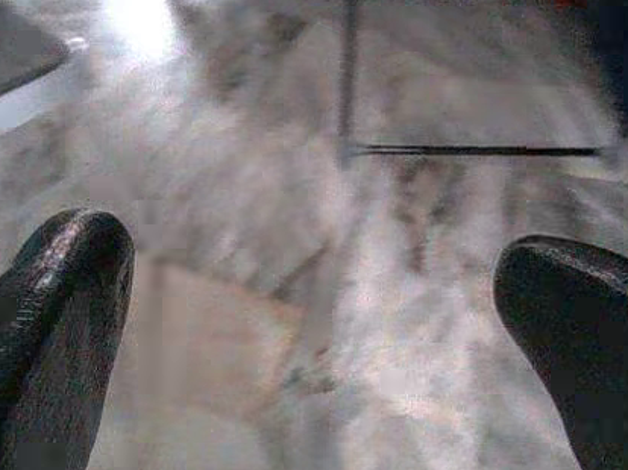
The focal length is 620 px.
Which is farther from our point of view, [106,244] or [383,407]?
[383,407]

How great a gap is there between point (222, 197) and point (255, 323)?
274 millimetres

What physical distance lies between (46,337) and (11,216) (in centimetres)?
108.5

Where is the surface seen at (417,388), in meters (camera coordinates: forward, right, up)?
(0.883, 0.147, -0.218)

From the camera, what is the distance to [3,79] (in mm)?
660

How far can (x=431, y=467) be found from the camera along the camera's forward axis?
81.5 centimetres

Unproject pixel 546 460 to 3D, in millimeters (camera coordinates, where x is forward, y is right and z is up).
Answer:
(830, 307, -297)

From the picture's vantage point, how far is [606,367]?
0.08 meters

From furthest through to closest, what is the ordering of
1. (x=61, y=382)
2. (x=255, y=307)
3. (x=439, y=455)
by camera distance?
(x=255, y=307), (x=439, y=455), (x=61, y=382)

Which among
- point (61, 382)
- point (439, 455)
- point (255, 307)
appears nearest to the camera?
point (61, 382)

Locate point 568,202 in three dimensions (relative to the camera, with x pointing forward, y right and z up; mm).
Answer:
(1144, 463, 60)

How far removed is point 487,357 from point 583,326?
2.893 ft

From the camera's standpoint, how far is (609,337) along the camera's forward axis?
7.9 centimetres

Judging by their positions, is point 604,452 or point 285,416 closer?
point 604,452

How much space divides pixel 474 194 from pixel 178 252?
0.54 meters

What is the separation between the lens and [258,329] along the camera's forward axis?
92.7 cm

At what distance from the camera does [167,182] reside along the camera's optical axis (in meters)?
1.12

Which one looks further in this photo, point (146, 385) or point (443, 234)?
point (443, 234)

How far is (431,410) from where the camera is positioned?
2.837 ft

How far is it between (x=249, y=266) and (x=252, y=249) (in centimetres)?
3.5

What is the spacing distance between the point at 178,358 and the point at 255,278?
0.18 m

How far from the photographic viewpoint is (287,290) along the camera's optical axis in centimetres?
97.5

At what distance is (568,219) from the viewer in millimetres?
1117
